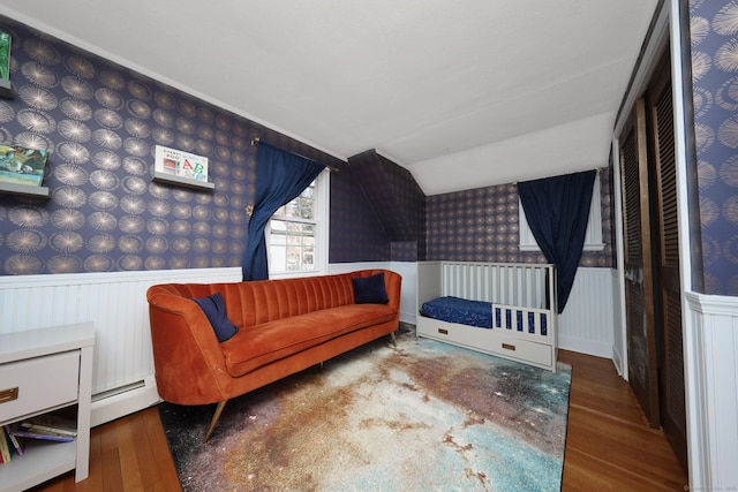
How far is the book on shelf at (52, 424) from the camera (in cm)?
128.8
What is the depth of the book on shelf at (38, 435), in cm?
121.9
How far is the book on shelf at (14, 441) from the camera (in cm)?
117.5
